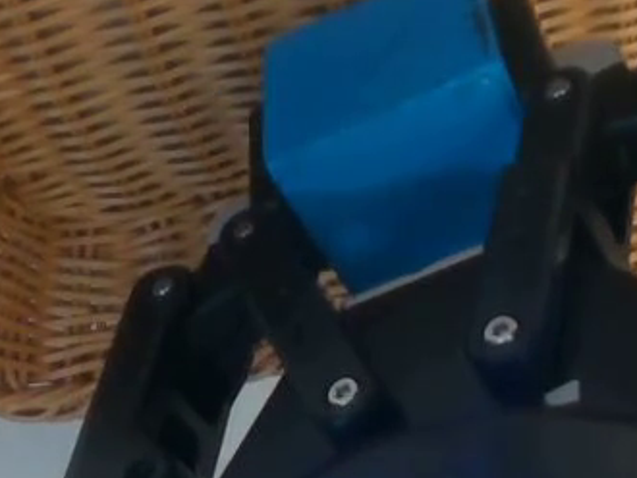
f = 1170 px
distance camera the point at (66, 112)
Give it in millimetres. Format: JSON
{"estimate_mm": 327}
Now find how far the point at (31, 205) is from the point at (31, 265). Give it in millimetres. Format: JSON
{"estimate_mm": 18}
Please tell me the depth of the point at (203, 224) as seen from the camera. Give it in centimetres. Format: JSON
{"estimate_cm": 35.4}
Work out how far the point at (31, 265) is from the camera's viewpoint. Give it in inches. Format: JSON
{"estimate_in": 13.9}
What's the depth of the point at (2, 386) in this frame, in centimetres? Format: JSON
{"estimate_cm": 34.1}
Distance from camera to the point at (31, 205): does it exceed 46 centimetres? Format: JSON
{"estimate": false}
